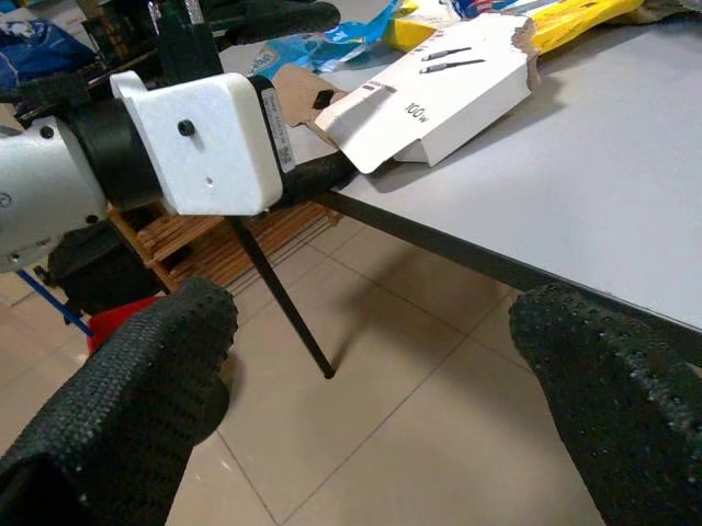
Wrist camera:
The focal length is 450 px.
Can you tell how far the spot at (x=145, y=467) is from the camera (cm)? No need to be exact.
6
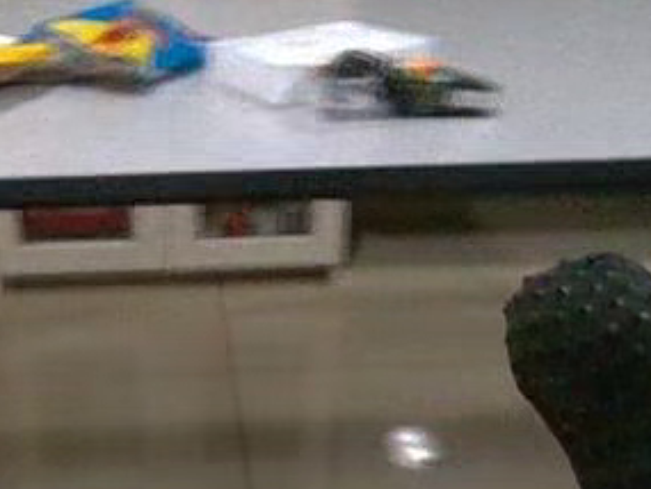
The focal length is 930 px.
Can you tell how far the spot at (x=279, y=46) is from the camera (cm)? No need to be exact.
61
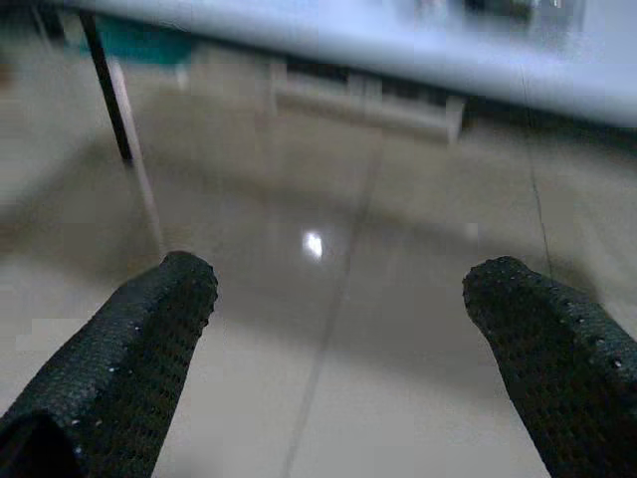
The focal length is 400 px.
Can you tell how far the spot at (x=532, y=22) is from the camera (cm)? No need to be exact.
27
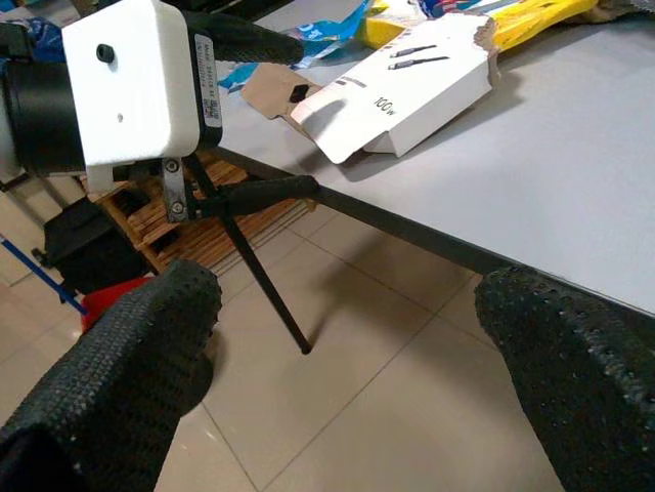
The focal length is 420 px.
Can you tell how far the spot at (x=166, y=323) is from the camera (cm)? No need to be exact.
7
